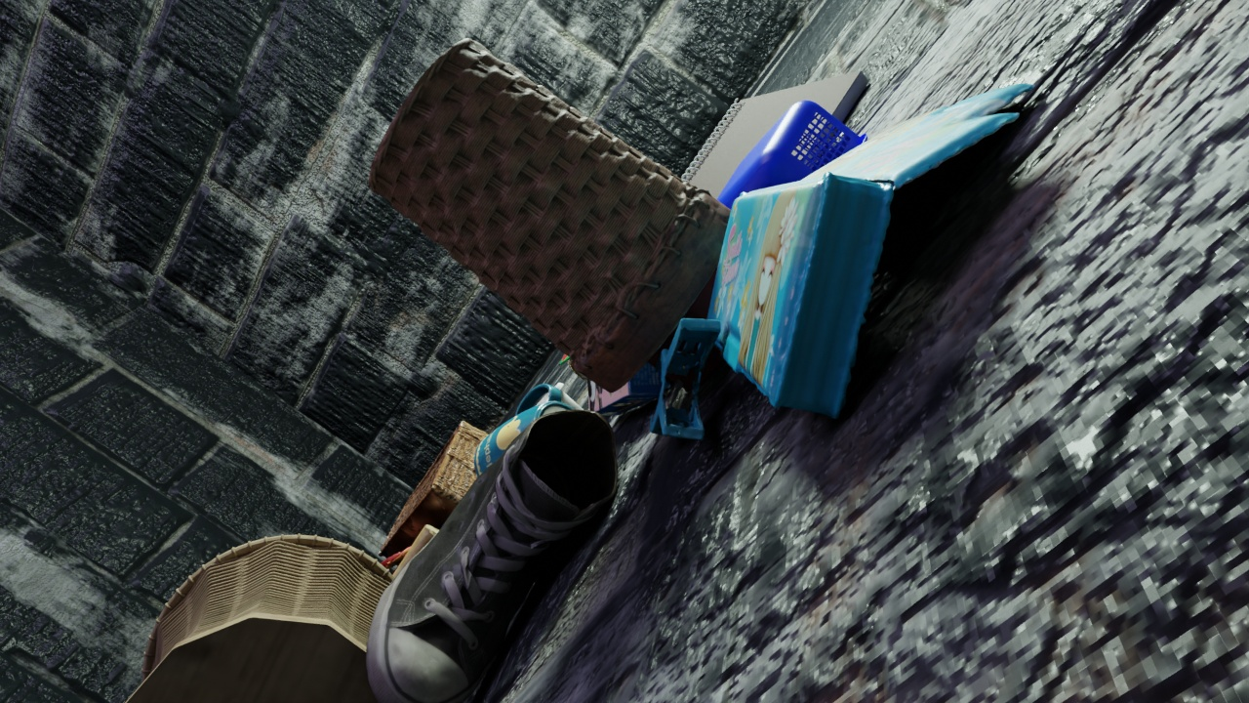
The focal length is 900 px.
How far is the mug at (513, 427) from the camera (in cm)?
91.8
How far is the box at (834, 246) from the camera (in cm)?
43.8
